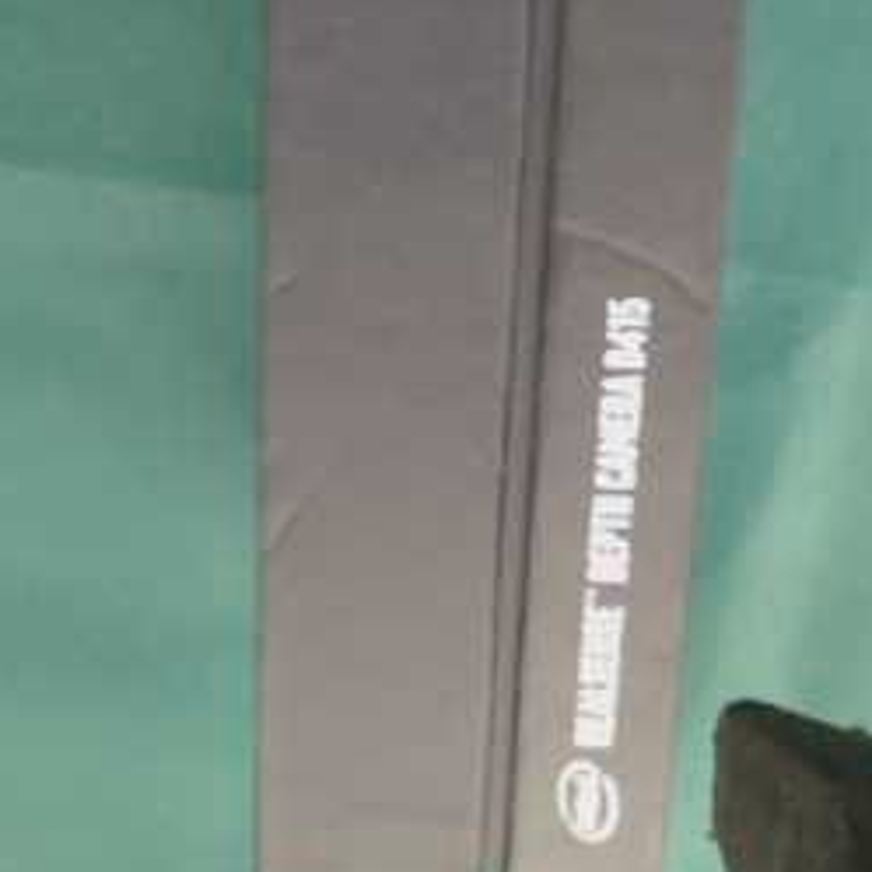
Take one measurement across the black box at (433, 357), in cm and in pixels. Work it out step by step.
Actual size ≈ 5.4 cm
Edges: (264, 355), (716, 361)
Apparent size = √((716 - 264)² + (361 - 355)²) = 452 px
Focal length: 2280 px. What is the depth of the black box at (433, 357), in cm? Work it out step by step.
Distance = focal length · actual size / apparent size = 2280 · 5.4 / 452 = 27.2 cm
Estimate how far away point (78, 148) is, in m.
0.35
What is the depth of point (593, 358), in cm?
27.0
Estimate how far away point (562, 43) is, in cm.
25.5
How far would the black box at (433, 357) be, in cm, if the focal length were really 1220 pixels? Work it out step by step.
Distance = focal length · actual size / apparent size = 1220 · 5.4 / 452 = 14.6 cm
